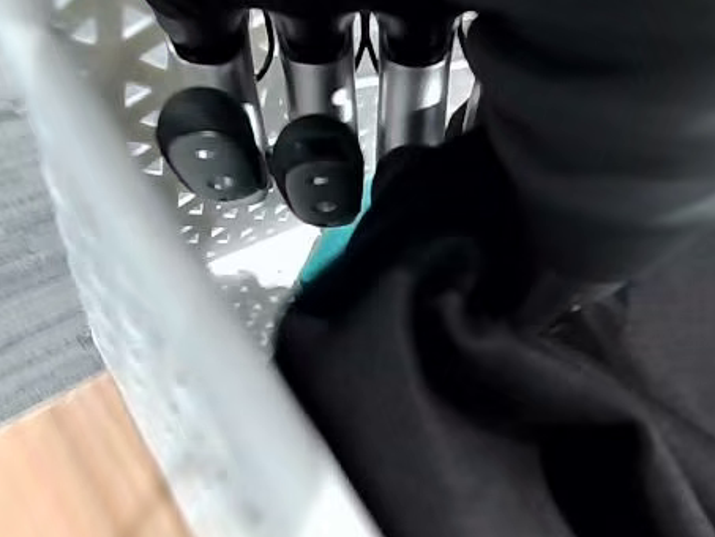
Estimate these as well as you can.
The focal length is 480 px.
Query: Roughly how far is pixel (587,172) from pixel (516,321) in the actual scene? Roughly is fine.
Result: approx 31 millimetres
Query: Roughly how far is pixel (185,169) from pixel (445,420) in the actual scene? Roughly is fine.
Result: approx 81 millimetres
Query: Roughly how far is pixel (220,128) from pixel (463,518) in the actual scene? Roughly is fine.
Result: approx 88 millimetres
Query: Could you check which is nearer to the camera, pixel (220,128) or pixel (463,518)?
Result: Pretty sure it's pixel (463,518).
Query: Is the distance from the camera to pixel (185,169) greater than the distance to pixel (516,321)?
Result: yes
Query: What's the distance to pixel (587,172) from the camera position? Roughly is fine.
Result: 64 millimetres.
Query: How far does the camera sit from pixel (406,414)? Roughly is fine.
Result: The camera is 77 millimetres from pixel (406,414).
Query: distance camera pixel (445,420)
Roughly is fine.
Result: About 78 millimetres.
